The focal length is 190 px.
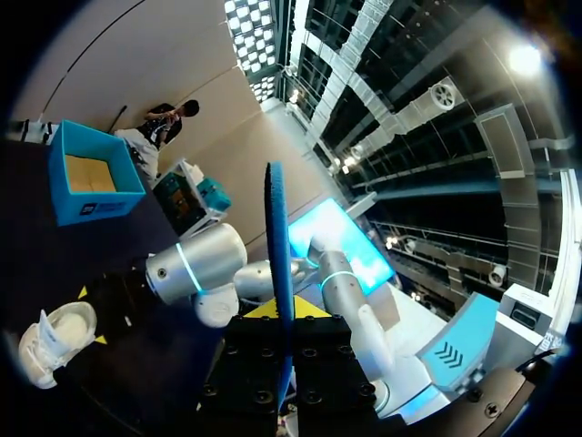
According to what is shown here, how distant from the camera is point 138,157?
1.448m

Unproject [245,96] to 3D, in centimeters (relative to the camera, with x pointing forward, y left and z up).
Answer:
(212.8, 59.3, 170.5)

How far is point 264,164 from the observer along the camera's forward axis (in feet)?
7.831

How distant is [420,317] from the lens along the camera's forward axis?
210.0cm

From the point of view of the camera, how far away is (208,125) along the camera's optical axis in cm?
219.8

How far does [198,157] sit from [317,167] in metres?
6.246

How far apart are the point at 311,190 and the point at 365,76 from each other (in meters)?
3.339

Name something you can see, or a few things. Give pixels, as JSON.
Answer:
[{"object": "insole", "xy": [277, 264]}]

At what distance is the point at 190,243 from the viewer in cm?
30.9

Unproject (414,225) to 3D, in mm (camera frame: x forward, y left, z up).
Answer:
(5743, -4389, -73)

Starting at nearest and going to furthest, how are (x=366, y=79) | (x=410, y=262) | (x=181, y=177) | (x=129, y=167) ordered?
1. (x=129, y=167)
2. (x=181, y=177)
3. (x=366, y=79)
4. (x=410, y=262)

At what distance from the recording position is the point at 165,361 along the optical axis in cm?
36.3

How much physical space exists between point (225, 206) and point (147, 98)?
164.2 centimetres

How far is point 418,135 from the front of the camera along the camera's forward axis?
3.515 m

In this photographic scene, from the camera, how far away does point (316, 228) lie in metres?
1.940

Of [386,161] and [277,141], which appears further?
[386,161]

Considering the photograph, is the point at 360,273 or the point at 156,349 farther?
the point at 360,273

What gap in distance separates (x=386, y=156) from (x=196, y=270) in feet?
20.204
